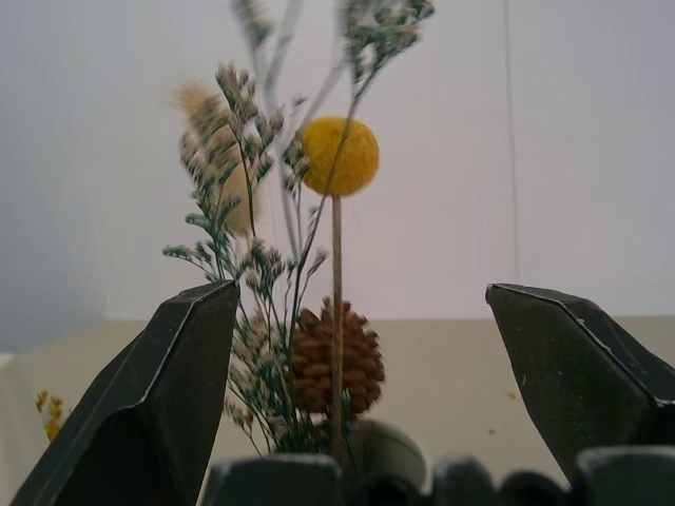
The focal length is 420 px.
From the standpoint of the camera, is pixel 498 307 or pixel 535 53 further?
pixel 535 53

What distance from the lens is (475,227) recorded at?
63.4 centimetres

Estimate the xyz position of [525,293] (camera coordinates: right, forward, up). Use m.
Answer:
(0.040, 0.087, -0.009)

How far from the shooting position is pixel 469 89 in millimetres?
599

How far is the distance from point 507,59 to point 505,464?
20.50 inches

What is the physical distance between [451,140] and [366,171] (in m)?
0.445

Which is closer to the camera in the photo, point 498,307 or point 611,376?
point 611,376

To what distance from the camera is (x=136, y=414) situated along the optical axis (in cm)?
5.8

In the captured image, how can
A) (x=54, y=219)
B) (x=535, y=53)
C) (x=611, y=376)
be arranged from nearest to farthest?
1. (x=611, y=376)
2. (x=535, y=53)
3. (x=54, y=219)

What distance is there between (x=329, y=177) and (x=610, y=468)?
0.607ft

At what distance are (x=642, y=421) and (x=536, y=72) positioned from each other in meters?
0.633

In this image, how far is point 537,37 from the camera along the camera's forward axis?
1.861 ft

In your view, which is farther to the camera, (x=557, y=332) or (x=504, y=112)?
(x=504, y=112)

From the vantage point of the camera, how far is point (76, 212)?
32.26 inches

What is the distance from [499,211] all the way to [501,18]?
0.268m

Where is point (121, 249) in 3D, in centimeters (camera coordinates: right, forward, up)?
(-41.2, 80.7, 0.4)

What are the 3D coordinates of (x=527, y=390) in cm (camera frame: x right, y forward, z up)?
(4.1, 8.7, -2.9)

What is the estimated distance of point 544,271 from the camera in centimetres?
62.0

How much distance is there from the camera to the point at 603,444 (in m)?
0.065

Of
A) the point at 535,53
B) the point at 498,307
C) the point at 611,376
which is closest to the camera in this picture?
the point at 611,376

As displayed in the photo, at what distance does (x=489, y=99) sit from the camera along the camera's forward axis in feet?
1.957

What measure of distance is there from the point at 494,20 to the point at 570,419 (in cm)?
64.0

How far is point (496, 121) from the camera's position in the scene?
600mm
